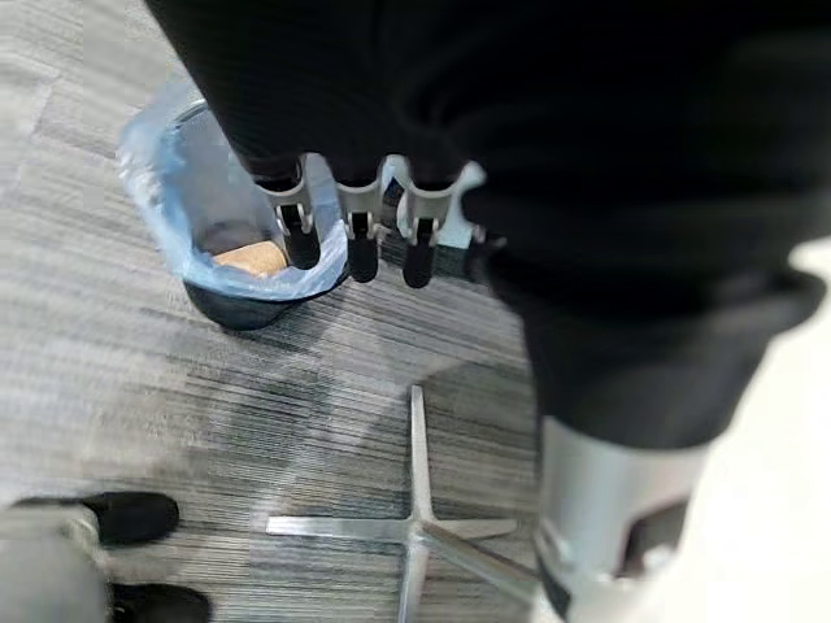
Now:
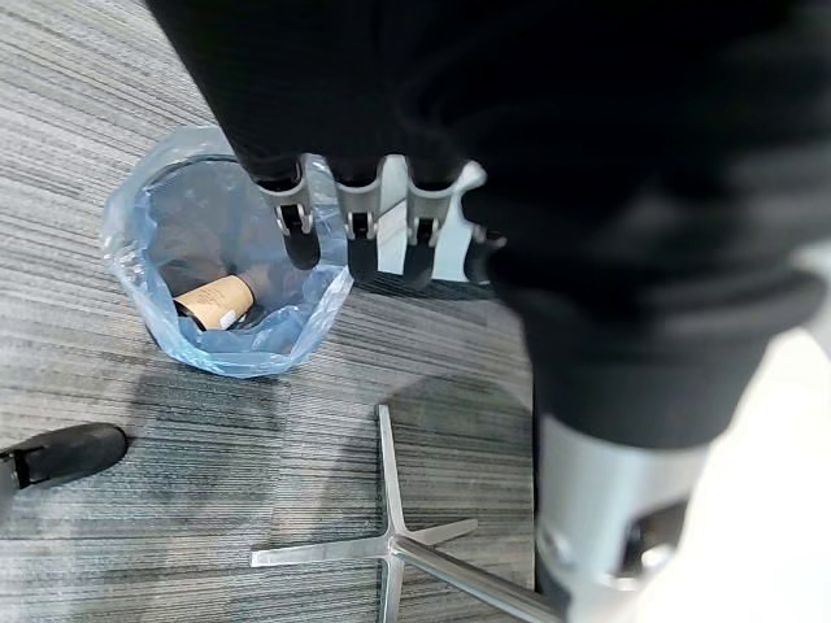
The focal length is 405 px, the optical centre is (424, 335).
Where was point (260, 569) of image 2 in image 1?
[276, 536]
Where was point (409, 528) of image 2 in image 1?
[437, 518]
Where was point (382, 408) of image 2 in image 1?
[415, 389]
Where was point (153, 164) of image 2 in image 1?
[178, 99]
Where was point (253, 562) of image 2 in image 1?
[270, 528]
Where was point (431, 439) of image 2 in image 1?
[467, 427]
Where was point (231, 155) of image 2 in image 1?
hidden
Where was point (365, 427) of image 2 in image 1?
[396, 407]
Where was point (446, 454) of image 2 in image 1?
[482, 446]
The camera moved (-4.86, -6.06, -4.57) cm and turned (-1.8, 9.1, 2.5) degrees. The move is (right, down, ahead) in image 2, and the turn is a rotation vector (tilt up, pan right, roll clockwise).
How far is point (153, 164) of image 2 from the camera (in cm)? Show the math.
Match in image 1: (178, 99)
Lens distortion: small
Without the rotation = (178, 99) rotated by (1.8, -9.1, -2.5) degrees = (61, 65)
Shift in y = 65 - 164 = -99 px
Pixels from centre = 65 - 335 = -270 px
Depth = (focal length × move down - pixels from centre × move ahead) / shift = (405 × (-6.06) - (-270) × (-4.57)) / (-99) = (-2454.3 - 1233.9) / (-99) = -3688.2 / (-99) = 37.3 cm
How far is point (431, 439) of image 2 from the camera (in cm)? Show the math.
Match in image 1: (467, 427)
Lens distortion: small
Without the rotation = (467, 427) rotated by (1.8, -9.1, -2.5) degrees = (406, 413)
Shift in y = 413 - 439 = -26 px
Pixels from centre = 413 - 335 = 78 px
Depth = (focal length × move down - pixels from centre × move ahead) / shift = (405 × (-6.06) - 78 × (-4.57)) / (-26) = (-2454.3 - (-356.46)) / (-26) = -2097.84 / (-26) = 80.7 cm
